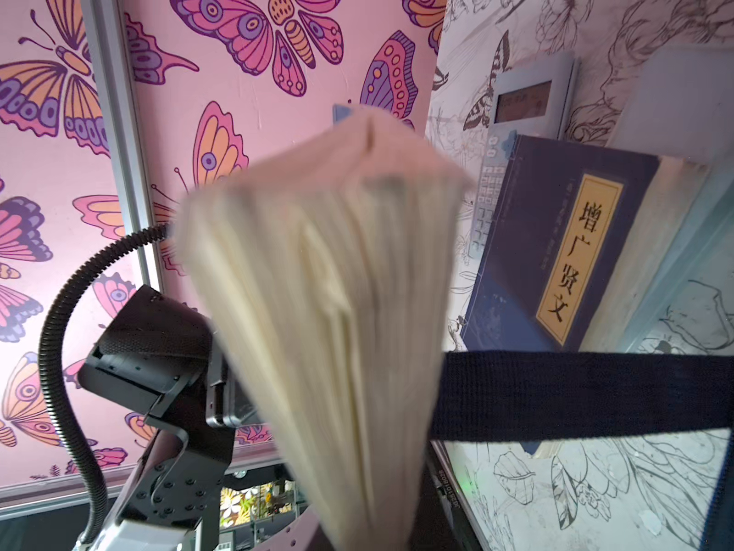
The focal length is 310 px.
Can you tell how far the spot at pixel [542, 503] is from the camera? 258 millimeters
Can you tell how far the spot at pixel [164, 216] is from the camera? 468 millimeters
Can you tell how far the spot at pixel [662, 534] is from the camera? 176 millimeters
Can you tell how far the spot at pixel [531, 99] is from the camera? 241 millimeters
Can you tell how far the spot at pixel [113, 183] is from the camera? 437 millimeters
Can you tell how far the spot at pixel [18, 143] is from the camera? 397 millimeters
